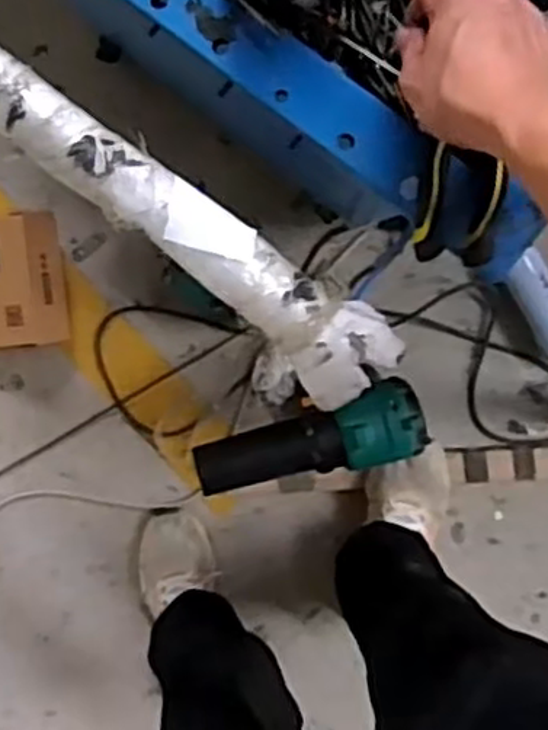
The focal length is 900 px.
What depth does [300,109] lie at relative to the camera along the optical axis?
0.59 metres

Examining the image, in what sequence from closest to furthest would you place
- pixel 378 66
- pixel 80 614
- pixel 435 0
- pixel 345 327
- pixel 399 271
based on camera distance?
pixel 435 0 → pixel 345 327 → pixel 378 66 → pixel 399 271 → pixel 80 614

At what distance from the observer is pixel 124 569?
1376 millimetres

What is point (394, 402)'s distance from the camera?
1096mm

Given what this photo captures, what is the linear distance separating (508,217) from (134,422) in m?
0.88

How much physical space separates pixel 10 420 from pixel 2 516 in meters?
0.16

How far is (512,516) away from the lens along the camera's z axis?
140.2cm

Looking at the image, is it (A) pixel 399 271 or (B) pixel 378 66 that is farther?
(A) pixel 399 271

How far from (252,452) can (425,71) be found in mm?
662

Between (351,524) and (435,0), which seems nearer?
(435,0)

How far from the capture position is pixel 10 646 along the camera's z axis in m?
1.44

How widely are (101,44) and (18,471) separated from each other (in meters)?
0.67

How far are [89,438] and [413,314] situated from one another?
0.52m

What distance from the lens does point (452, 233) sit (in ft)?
1.93

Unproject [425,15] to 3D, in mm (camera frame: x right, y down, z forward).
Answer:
(89, -203, 515)

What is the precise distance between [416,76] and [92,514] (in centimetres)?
102.4

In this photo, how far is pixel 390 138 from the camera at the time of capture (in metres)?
0.58

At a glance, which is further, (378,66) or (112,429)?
(112,429)

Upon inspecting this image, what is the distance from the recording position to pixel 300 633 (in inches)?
55.50

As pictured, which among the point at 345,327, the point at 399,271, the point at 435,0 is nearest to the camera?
the point at 435,0

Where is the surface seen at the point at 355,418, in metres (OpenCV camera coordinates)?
(0.093, 0.059, 1.092)

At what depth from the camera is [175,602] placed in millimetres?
1327

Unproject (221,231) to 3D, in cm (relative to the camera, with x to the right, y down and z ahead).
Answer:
(-3.2, -8.2, 55.1)
